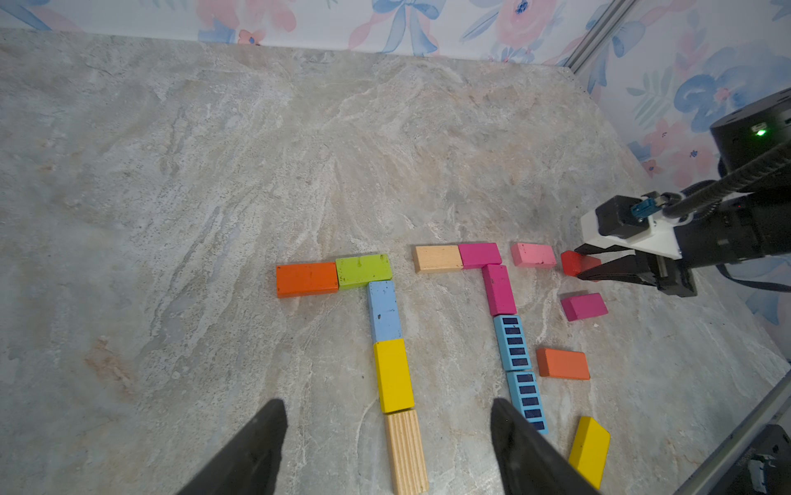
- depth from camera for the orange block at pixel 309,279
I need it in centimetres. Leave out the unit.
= 28.7
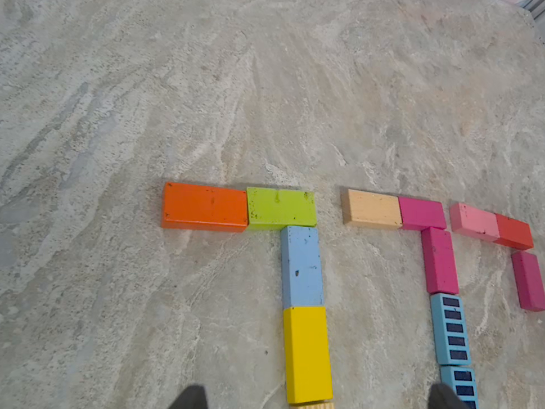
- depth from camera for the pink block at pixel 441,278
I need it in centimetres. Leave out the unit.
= 36.7
